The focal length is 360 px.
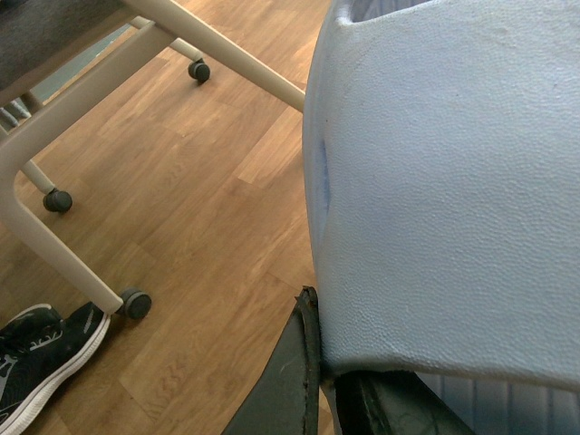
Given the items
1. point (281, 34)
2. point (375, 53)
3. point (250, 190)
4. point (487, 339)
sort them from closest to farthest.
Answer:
point (487, 339) < point (375, 53) < point (250, 190) < point (281, 34)

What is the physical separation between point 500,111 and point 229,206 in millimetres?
666

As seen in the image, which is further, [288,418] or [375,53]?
[375,53]

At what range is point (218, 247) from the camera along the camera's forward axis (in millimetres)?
663

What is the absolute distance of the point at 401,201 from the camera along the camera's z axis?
0.065 meters

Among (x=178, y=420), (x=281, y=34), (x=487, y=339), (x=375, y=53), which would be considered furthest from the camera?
(x=281, y=34)

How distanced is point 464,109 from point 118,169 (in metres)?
0.952

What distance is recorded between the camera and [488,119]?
6.1 cm

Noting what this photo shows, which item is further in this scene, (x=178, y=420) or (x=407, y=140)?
(x=178, y=420)

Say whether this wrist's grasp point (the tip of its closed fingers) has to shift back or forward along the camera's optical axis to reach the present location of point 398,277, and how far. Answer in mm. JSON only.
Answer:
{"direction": "back", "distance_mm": 38}

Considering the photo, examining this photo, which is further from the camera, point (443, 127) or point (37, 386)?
point (37, 386)

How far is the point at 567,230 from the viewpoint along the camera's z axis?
0.054 m

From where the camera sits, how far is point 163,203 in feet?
2.531

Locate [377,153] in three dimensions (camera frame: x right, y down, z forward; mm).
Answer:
(17, -13, 69)

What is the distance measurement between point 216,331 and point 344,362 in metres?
0.545

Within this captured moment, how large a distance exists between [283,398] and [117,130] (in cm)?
107.8

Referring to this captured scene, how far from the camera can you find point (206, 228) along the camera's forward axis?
0.696m

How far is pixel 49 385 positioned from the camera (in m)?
0.565

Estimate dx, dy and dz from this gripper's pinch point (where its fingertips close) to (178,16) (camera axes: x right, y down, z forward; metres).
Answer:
(-0.133, -0.252, 0.300)

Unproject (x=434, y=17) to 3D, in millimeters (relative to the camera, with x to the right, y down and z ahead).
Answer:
(29, -41, 72)

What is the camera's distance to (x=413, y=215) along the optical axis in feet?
0.207

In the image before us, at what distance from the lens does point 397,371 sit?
0.207 ft

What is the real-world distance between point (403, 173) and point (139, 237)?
2.458 ft

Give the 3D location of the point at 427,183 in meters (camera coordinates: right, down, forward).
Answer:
(0.024, -0.007, 0.063)

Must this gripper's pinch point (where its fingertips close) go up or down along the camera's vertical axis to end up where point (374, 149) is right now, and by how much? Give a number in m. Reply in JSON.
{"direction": "up", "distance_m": 0.036}

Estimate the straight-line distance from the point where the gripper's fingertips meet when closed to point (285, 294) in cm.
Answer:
48.2

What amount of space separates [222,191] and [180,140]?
0.238 metres
